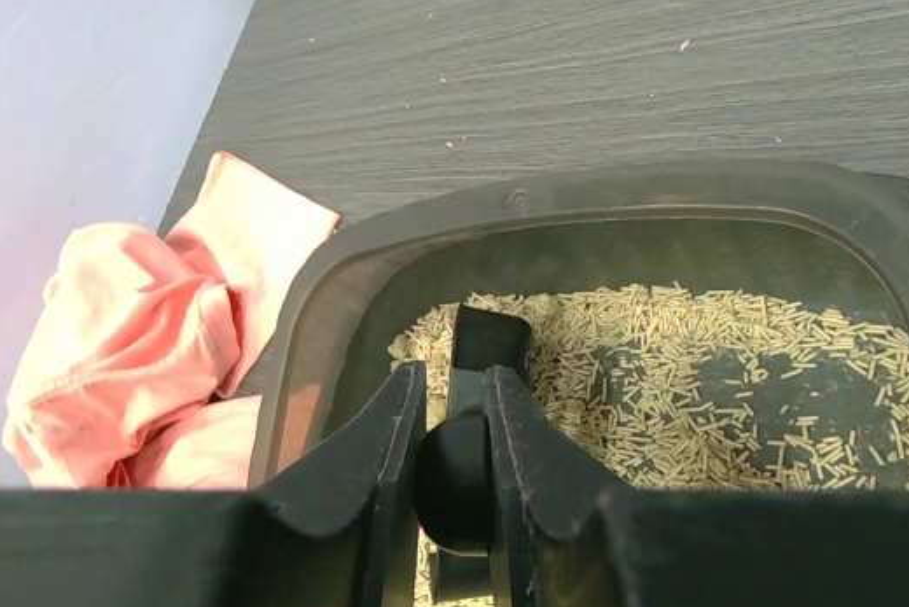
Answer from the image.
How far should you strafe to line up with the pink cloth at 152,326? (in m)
Left: 0.198 meters
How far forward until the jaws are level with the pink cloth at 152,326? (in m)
0.186 meters
